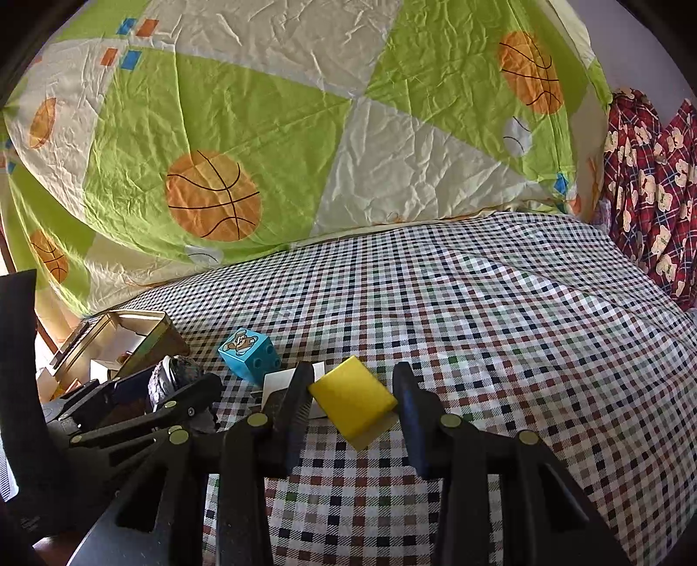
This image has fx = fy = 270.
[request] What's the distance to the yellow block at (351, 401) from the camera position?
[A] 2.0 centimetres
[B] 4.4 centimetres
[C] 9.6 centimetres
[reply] C
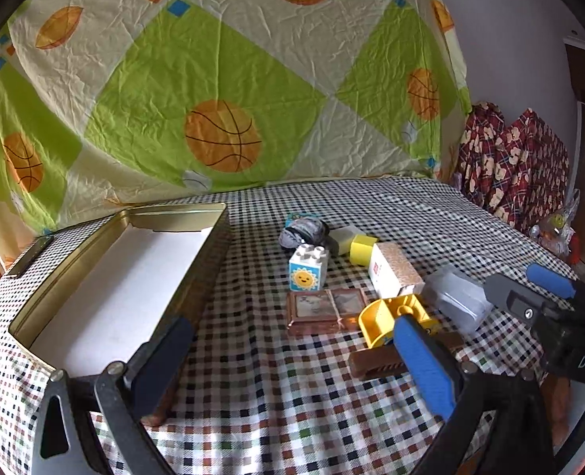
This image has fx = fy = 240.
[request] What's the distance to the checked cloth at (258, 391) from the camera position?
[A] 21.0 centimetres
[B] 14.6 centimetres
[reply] B
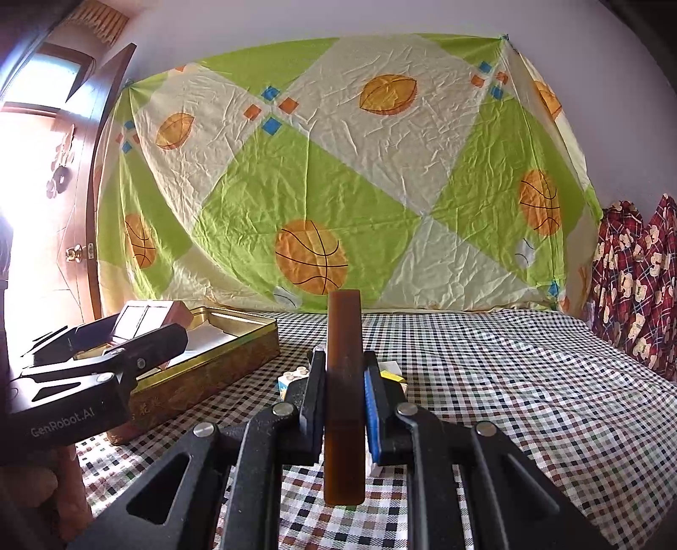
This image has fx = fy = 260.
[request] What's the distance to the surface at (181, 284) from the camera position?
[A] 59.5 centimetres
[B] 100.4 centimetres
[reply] A
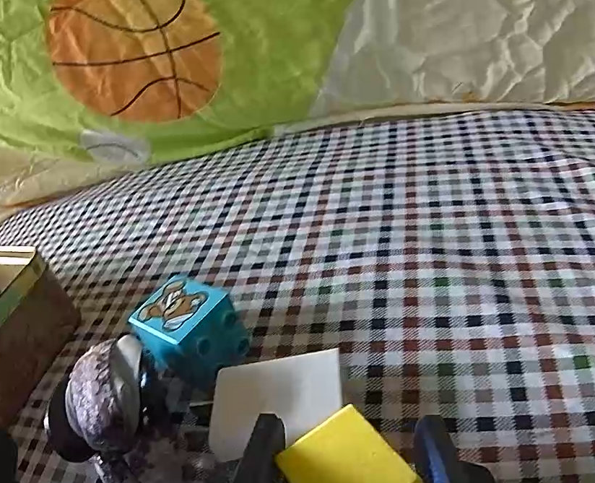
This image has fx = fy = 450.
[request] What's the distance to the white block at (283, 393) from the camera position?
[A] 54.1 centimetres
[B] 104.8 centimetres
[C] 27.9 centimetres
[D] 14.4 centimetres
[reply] D
